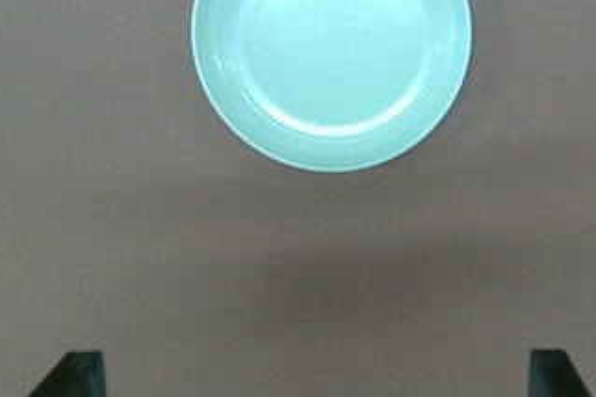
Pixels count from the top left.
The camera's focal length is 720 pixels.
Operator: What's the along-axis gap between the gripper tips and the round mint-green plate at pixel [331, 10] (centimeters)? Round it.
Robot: 37 centimeters
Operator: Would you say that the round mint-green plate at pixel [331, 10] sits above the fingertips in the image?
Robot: yes
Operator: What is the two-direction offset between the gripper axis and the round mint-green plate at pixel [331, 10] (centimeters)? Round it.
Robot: left 1 centimeter, up 9 centimeters
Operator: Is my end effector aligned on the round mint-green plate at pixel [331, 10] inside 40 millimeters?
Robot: no
